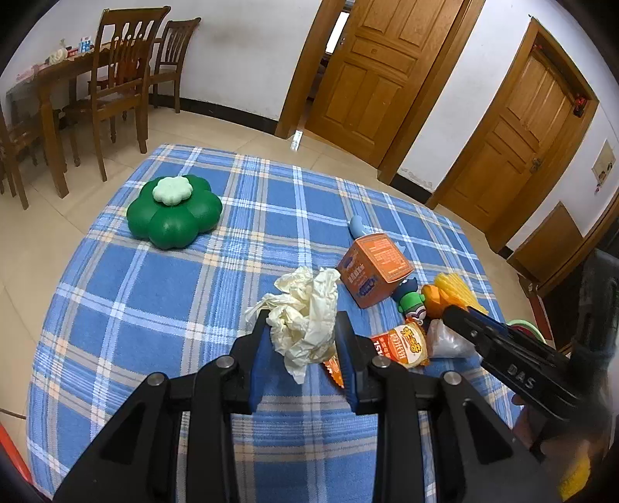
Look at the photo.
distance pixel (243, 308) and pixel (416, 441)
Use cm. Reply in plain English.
In the real scene, pixel (243, 308) and pixel (416, 441) are separated by 15.9 cm, point to point.

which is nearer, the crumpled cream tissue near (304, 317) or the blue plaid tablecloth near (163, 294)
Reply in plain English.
Looking at the crumpled cream tissue near (304, 317) and the blue plaid tablecloth near (163, 294), what sits nearer the lens is the crumpled cream tissue.

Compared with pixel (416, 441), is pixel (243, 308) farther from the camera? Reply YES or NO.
YES

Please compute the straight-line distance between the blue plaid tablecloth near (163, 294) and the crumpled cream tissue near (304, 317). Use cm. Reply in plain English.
Taking depth into account, the blue plaid tablecloth near (163, 294) and the crumpled cream tissue near (304, 317) are 12.8 cm apart.

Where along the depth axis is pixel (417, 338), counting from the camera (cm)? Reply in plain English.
The depth of pixel (417, 338) is 18.1 cm.

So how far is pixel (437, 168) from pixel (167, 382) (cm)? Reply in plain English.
Pixel (167, 382) lies at a distance from pixel (437, 168) of about 193.8 cm.

